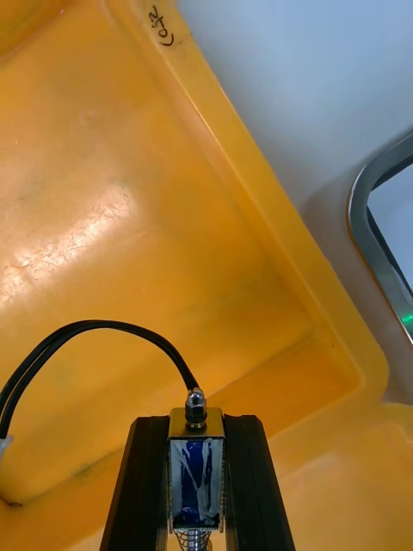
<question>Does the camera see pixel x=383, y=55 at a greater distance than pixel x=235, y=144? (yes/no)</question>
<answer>Yes</answer>
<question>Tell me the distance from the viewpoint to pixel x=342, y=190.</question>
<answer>23 centimeters</answer>
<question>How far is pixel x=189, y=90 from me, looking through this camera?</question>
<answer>15 centimeters</answer>
